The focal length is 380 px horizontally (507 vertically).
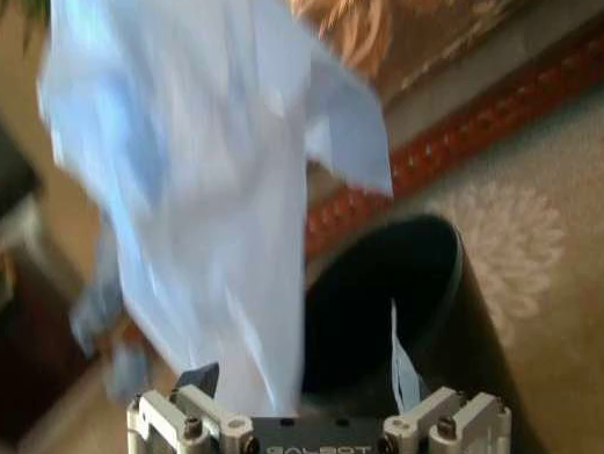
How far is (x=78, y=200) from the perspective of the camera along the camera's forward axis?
7.473ft

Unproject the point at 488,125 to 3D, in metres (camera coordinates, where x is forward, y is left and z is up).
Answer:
(0.808, -0.389, 0.157)

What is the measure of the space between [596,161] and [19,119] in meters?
2.597

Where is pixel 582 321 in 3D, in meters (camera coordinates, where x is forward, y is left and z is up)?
(0.539, -0.395, -0.100)

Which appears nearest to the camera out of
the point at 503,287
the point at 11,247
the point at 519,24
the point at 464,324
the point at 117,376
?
the point at 464,324

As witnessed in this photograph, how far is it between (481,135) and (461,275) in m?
0.576

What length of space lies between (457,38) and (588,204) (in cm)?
31.2

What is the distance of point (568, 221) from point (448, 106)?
0.284 meters

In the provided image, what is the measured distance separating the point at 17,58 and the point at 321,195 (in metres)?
2.090

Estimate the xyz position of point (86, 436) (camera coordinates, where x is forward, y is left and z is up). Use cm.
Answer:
(134.2, 81.0, -58.7)

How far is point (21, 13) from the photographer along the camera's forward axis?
2.040 metres

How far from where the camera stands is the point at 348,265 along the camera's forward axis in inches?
19.87

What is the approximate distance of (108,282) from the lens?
143.0cm

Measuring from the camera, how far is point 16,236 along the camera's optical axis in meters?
2.073

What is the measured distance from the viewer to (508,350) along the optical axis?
22.84 inches

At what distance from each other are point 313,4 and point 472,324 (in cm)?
62.6

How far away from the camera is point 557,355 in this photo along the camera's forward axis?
0.528 meters

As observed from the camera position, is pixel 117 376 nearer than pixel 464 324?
No

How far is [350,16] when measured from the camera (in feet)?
2.434

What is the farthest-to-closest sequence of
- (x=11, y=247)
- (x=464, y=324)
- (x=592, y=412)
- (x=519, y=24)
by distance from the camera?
(x=11, y=247), (x=519, y=24), (x=592, y=412), (x=464, y=324)

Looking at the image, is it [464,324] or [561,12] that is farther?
[561,12]

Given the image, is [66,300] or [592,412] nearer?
[592,412]

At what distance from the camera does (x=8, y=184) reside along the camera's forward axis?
2106 mm
